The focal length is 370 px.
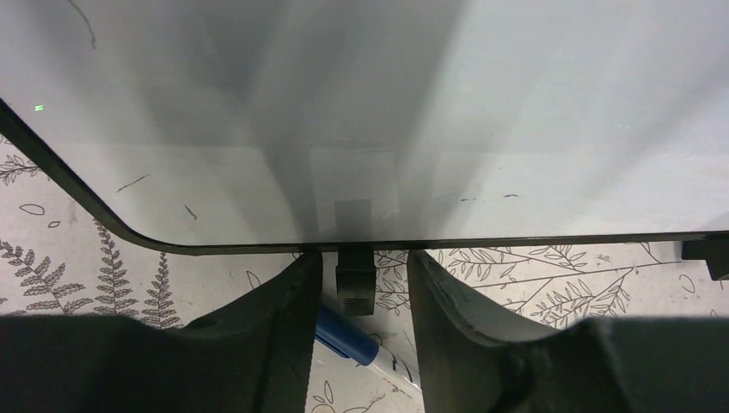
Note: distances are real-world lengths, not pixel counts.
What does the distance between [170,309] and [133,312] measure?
0.014m

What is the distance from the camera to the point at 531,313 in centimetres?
16.4

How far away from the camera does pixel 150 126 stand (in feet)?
0.251

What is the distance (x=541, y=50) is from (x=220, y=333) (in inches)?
2.97

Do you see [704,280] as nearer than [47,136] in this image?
No

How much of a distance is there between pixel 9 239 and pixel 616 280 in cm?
25.2

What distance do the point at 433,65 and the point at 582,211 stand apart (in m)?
0.080

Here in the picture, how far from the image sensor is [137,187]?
9.4cm

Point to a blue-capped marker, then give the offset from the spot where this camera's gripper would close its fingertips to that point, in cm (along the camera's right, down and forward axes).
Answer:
(344, 335), offset (-0.9, 3.2, 0.2)

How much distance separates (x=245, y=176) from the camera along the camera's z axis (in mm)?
93

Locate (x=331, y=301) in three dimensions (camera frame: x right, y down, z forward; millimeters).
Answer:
(-15, 38, 154)

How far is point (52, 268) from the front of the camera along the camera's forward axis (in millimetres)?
141

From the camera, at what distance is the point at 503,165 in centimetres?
9.4

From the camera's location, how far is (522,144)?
0.087m

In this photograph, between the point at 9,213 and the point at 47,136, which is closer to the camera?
the point at 47,136

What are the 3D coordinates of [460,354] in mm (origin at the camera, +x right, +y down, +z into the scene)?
(18, 27, 70)

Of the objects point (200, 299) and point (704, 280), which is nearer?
point (200, 299)

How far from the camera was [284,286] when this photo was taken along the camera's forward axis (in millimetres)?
102
